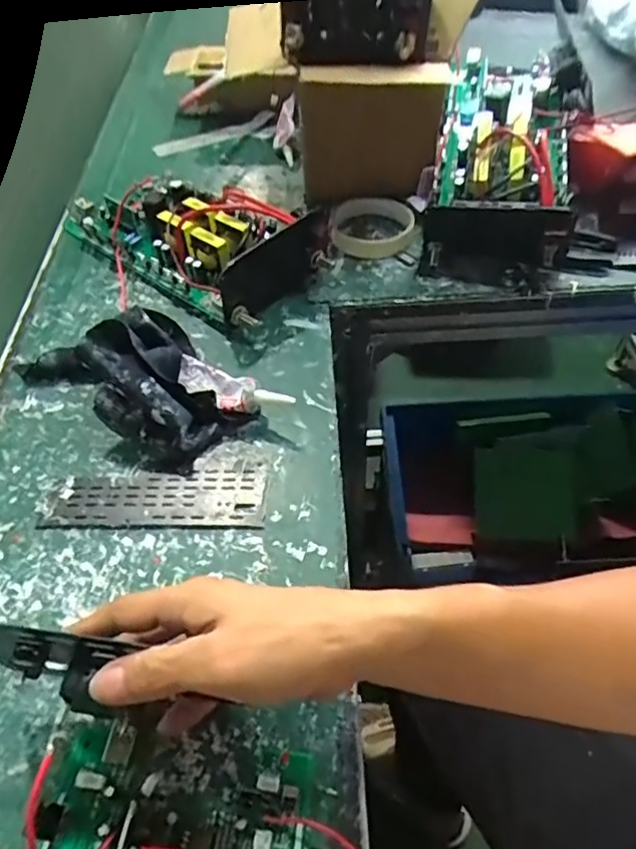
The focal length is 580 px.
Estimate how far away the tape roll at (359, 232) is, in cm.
60.4
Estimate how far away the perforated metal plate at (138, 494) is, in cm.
41.5
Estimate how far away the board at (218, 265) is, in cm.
58.0
